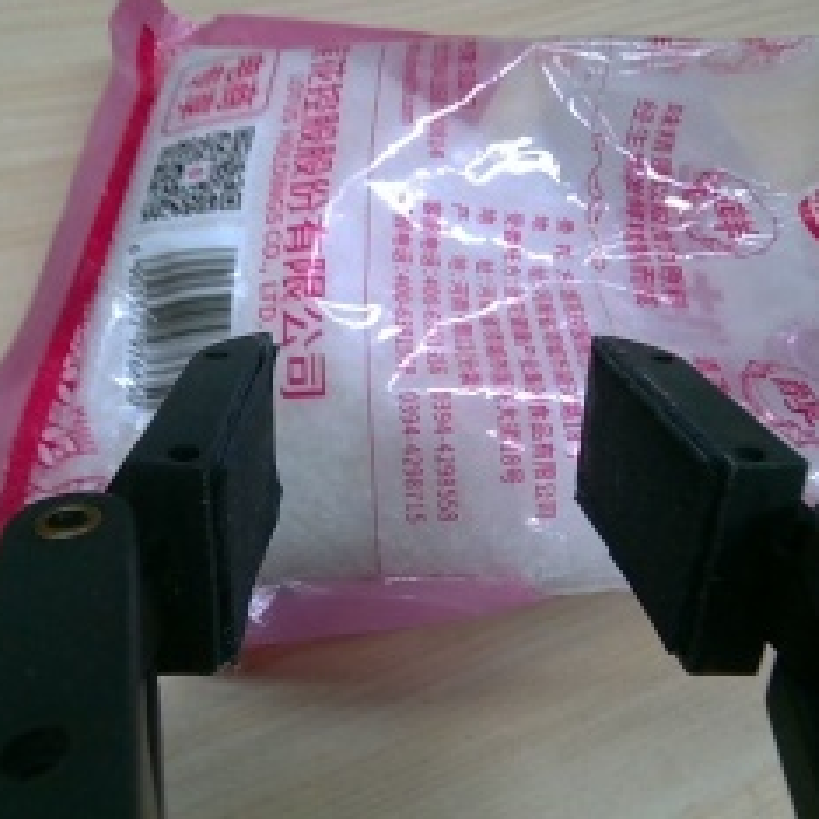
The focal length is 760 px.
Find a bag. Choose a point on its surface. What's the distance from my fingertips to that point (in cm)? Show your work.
Where the fingertips would meet: at (449, 413), depth ≈ 11.2 cm
Bag: at (551, 204), depth ≈ 14.2 cm
Ahead = object depth − fingertip depth = 14.2 − 11.2 = 3.0 cm
Right of the fingertips ≈ 2.2 cm
Down from the fingertips ≈ -3.8 cm
Total distance = √(ahead² + right² + down²) = √(3.0² + 2.2² + (-3.8)²) = 5.3 cm
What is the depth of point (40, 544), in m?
0.069
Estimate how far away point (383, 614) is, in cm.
12.5
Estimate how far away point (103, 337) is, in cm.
13.9
